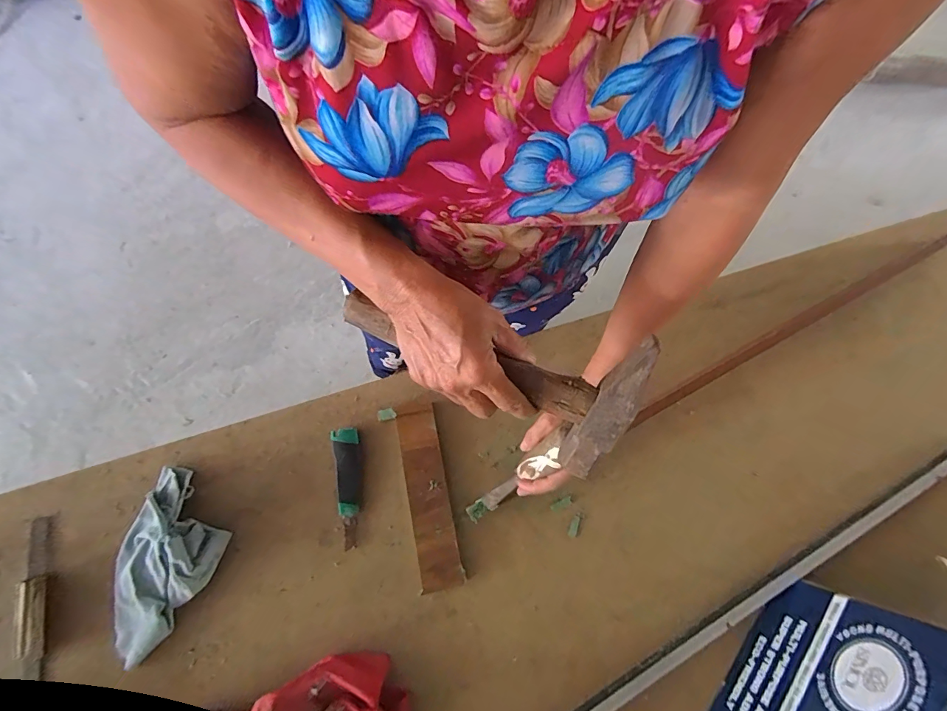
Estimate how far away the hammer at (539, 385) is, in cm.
34.1
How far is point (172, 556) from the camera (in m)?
0.53
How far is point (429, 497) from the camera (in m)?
0.61
